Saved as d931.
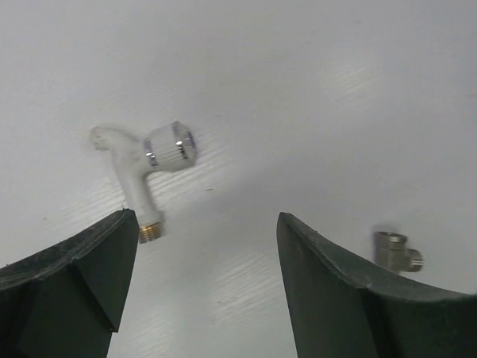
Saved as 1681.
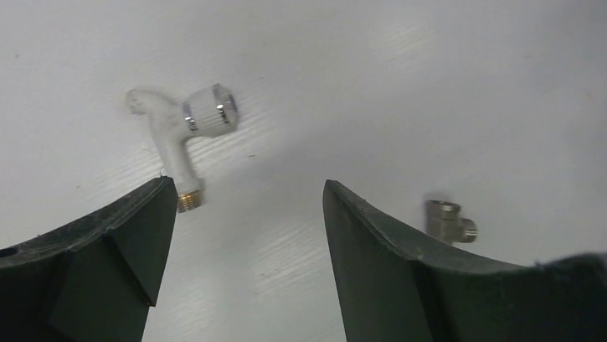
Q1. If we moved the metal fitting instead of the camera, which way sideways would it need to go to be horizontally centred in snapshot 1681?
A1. Left.

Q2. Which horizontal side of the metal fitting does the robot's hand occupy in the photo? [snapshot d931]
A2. Left.

